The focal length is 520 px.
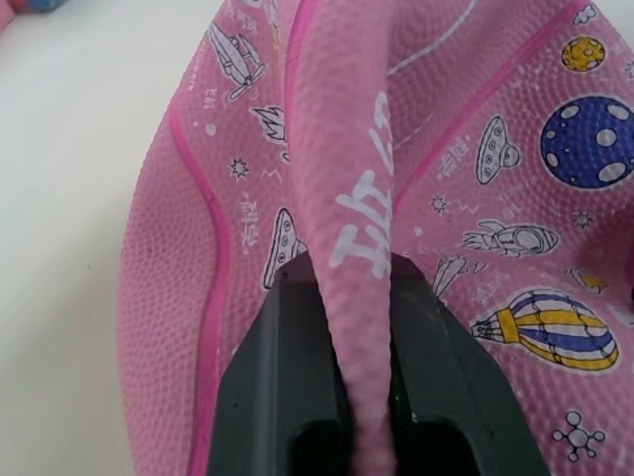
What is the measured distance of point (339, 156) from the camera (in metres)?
0.07

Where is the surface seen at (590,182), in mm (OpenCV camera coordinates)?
(69, -14, 133)

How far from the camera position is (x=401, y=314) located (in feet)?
0.23

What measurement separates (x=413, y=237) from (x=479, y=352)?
0.06 meters

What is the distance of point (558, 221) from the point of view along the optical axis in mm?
134

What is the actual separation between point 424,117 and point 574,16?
0.172 feet

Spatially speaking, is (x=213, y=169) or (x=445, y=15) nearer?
(x=445, y=15)

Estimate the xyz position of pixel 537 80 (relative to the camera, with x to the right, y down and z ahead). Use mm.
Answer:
(57, -40, 133)

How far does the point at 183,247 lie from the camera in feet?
0.41

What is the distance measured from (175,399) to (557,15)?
0.419 feet

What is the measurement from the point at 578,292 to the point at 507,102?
50mm

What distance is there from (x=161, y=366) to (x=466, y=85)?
0.309ft

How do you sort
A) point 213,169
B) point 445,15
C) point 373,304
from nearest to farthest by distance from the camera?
point 373,304 → point 445,15 → point 213,169

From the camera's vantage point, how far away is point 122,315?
0.13 m

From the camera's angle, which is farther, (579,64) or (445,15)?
(579,64)

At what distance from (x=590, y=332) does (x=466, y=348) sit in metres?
0.05

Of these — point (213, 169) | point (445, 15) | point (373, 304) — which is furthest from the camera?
point (213, 169)

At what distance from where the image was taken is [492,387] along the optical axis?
62 millimetres

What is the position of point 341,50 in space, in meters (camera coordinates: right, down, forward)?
(0.003, -0.026, 0.070)

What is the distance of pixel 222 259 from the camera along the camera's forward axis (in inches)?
4.67

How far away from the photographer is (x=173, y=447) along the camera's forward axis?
0.10 m

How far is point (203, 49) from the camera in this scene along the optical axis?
0.12 metres

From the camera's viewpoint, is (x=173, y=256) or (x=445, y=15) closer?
(x=445, y=15)
